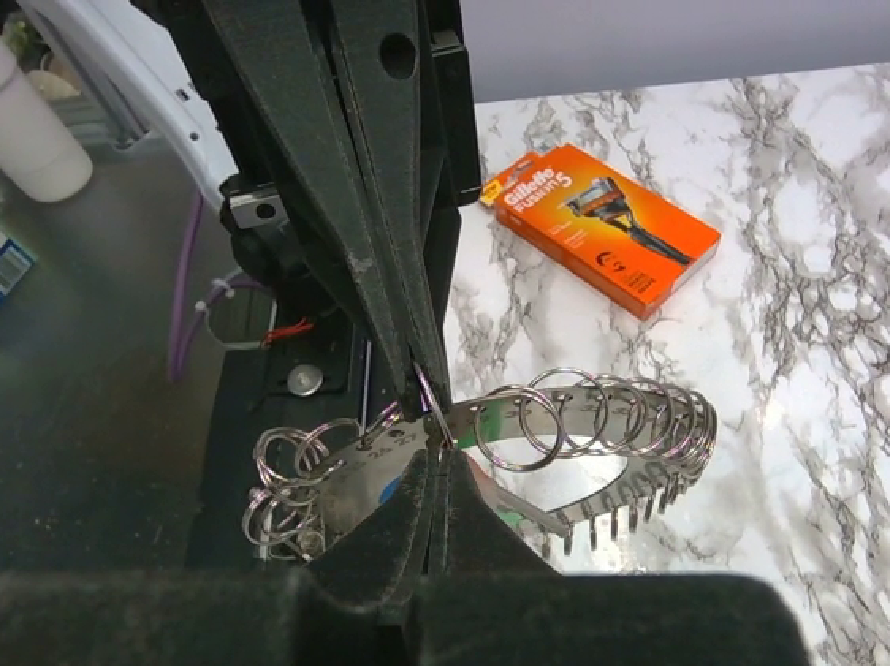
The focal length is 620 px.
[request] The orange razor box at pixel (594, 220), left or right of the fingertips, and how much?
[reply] right 122 mm
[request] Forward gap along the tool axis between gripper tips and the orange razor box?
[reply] approx. 379 mm
